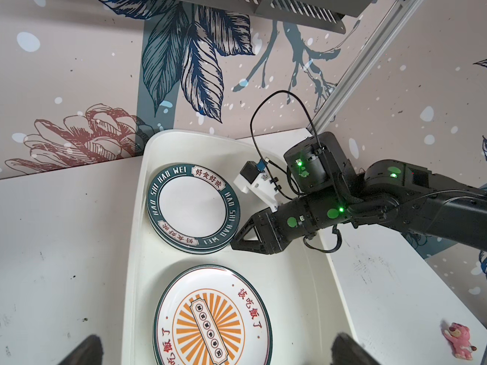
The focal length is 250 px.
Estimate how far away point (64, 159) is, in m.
0.465
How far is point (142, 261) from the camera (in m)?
0.401
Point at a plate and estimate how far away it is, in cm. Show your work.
Position in the image: (211, 319)
Edge pixels: (153, 341), (271, 334)
Size in pixels = sqrt((271 - 153)^2 + (341 - 334)^2) = 118 px
Real size ≈ 18.3 cm
Depth = focal length * real size / size in pixels = 250 * 18.3 / 118 = 38.8 cm
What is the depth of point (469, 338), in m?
0.529
